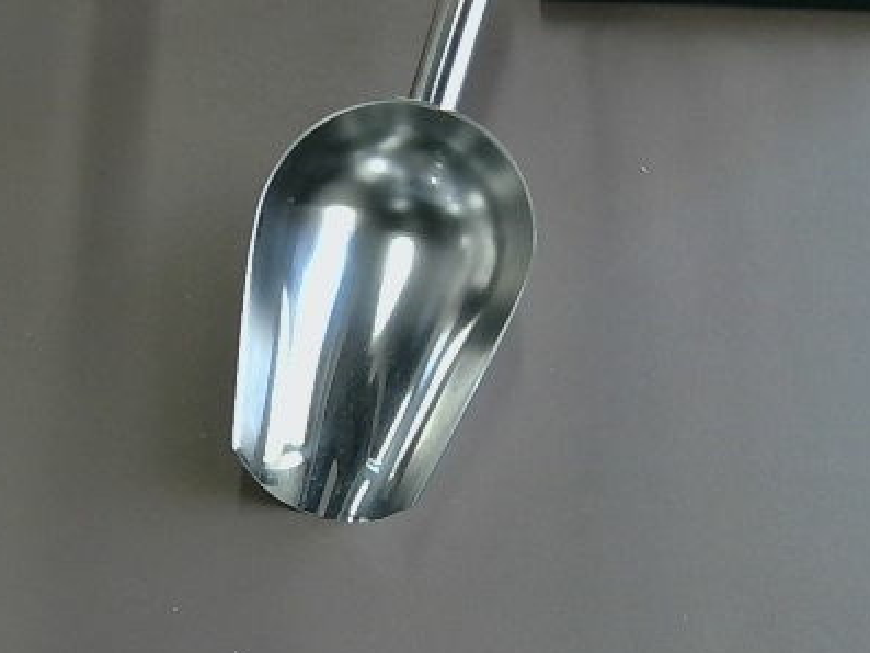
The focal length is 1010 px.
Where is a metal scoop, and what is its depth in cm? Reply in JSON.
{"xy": [378, 331], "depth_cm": 36.3}
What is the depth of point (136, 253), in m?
0.397
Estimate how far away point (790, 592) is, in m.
0.356
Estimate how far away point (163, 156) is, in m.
0.405
